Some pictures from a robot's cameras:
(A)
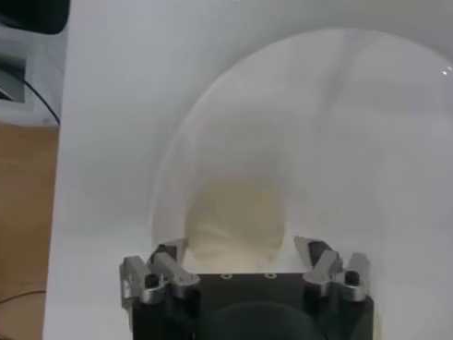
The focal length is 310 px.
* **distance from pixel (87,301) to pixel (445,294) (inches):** 12.3
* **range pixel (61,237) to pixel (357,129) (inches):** 10.3
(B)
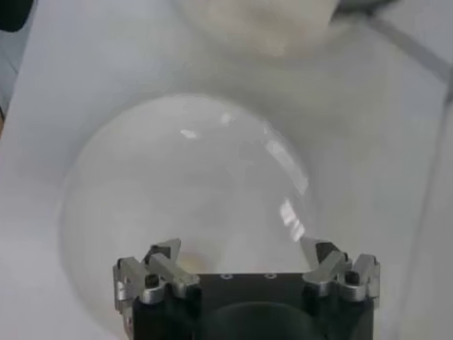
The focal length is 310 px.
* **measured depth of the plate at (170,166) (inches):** 15.0
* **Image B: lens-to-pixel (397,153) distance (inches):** 18.0
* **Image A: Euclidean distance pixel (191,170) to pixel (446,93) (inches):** 8.6
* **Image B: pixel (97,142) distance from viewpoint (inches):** 13.6
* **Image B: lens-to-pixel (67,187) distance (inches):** 13.3
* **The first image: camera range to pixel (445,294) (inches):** 10.6
